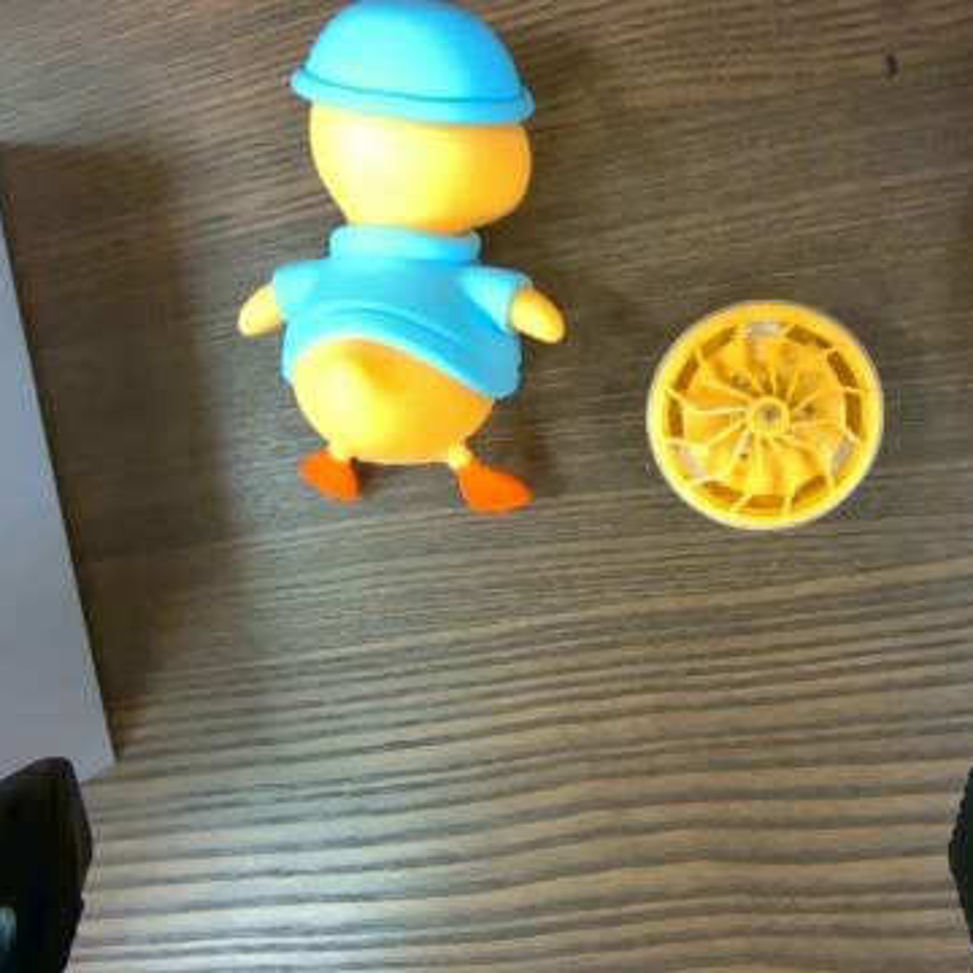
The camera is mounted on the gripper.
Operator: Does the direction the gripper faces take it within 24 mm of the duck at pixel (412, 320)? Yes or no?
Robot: no
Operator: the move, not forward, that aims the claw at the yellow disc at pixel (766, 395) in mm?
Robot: 52 mm to the right / 9 mm up
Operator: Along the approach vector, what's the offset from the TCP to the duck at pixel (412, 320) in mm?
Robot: 117 mm
